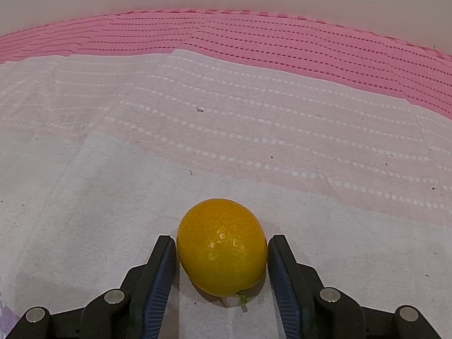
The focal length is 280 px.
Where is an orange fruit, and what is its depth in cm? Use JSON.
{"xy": [222, 249], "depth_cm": 9.7}
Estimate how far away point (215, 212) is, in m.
0.11
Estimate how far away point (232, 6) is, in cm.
33.3
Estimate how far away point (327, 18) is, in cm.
31.0
